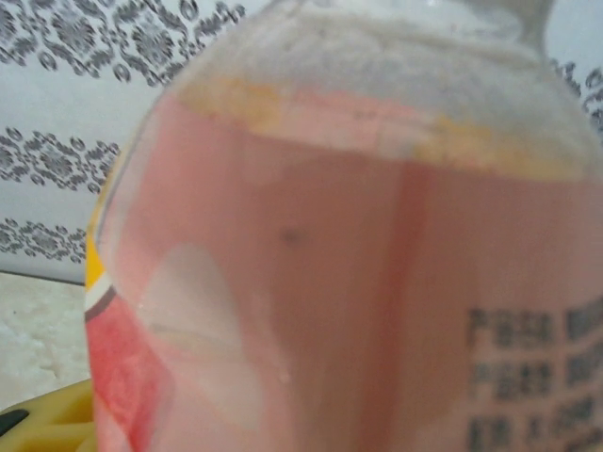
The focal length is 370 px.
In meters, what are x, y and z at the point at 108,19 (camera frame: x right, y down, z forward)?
(-0.142, -0.155, 0.269)

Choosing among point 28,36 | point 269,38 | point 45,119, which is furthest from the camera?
point 45,119

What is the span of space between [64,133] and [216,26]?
187 millimetres

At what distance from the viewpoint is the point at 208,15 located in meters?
0.261

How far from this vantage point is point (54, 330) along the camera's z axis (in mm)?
458

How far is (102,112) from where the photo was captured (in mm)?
325

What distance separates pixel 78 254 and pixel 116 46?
11.67 inches

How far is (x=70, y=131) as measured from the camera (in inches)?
13.46

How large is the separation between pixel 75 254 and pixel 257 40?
0.377 m

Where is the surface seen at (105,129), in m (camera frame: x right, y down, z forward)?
(-0.180, -0.092, 0.337)

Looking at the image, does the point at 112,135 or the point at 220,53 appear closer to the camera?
the point at 220,53

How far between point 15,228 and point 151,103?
0.918ft

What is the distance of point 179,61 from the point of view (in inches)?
11.33

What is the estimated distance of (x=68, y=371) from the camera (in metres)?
0.428

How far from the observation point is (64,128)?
0.340 meters

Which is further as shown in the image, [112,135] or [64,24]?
[112,135]

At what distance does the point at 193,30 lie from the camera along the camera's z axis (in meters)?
0.270

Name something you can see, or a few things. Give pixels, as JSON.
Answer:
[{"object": "pink-labelled bottle", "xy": [358, 264]}]
